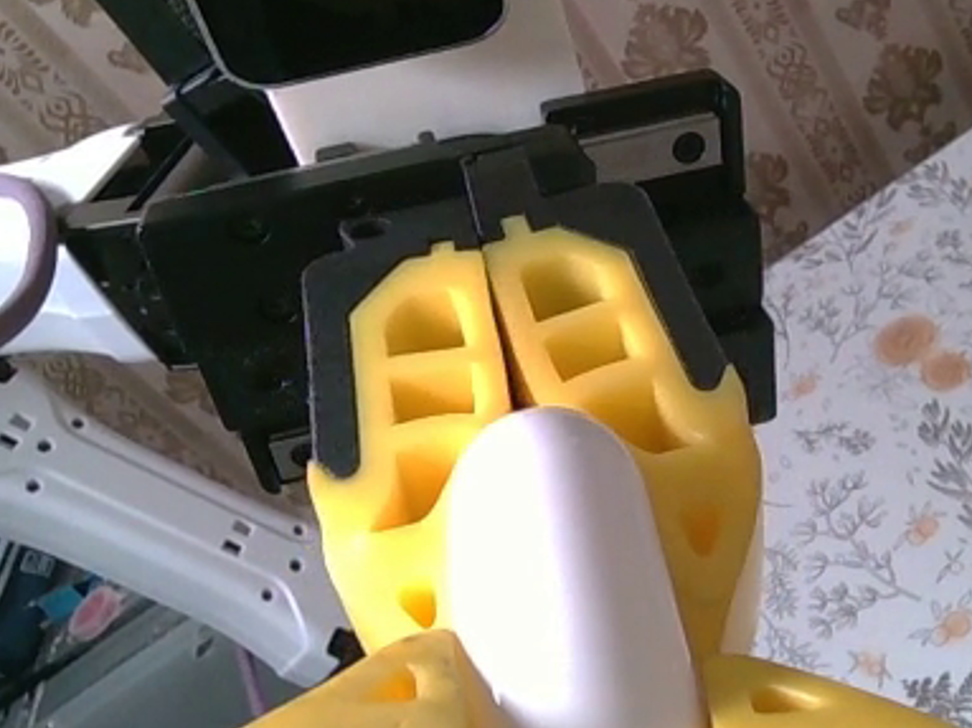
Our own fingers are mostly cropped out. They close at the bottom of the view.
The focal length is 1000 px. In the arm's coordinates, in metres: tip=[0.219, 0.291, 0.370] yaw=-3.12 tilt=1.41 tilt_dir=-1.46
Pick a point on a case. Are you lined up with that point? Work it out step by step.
Case: pixel (574, 604)
Spot straight below the gripper: (593, 698)
Offset right in the image ~ 0.005 m
Offset up in the image ~ 0.001 m
Image right, in the arm's axes = (cos(yaw), sin(yaw)) = (cos(-3.12), sin(-3.12)) = (-1.000, -0.022)
Image up, in the arm's axes = (-sin(yaw), cos(yaw)) = (0.022, -1.000)
Move = offset right * image right + offset up * image up = 0.005 * (-1.000, -0.022) + 0.001 * (0.022, -1.000) = (-0.005, -0.001) m
Goal = tip + move = (0.219, 0.291) + (-0.005, -0.001) = (0.214, 0.290) m
Length of the move = sqrt((-0.005)**2 + (-0.001)**2) = 0.005 m
Lined up (within 0.02 m)? 0.005 < 0.02, so yes
